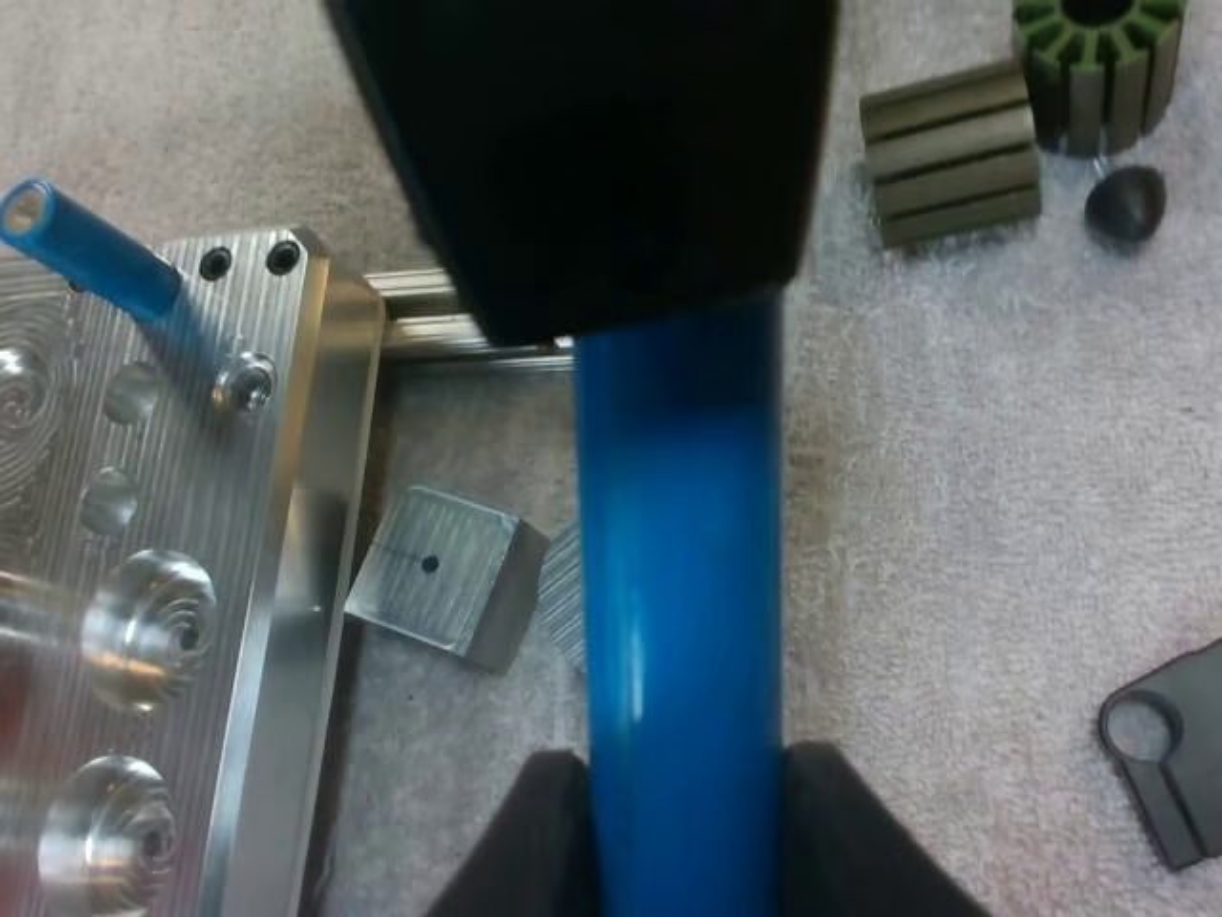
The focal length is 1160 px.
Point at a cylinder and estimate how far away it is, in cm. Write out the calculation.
Position in the image: (684, 575)
Opposite edges: (583, 606), (778, 606)
Size in pixels = 778 - 583 = 195 px
Physical size ~ 1.5 cm
Distance from the camera = focal length * physical size / size in pixels = 1160 * 1.5 / 195 = 8.9 cm
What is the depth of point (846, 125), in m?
0.34
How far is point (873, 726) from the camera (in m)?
0.29
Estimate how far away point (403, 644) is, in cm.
33.8
